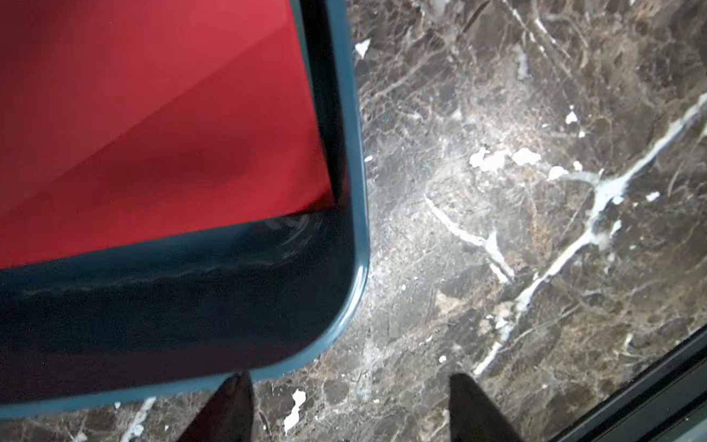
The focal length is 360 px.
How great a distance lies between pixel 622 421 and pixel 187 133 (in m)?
0.313

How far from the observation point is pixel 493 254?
0.695 ft

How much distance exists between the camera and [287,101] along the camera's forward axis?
118 millimetres

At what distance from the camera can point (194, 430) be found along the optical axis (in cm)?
7.7

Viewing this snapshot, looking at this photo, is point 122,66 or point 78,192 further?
point 78,192

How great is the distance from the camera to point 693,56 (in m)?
0.182

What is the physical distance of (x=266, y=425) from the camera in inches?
9.50

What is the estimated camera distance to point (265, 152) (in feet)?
0.440

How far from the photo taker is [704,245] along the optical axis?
0.219 m

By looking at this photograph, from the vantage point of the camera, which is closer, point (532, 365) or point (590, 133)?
point (590, 133)

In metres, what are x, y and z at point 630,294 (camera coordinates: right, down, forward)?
(0.166, 0.040, 0.227)

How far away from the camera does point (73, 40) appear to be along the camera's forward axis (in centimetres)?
9.1

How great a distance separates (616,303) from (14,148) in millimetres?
300

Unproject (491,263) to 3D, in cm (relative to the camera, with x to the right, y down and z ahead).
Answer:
(7.9, 2.2, 21.4)

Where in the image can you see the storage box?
(353, 208)

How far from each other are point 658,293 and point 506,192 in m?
0.117

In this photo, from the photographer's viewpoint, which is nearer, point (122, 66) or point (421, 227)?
point (122, 66)

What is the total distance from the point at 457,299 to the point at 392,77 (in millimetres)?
125
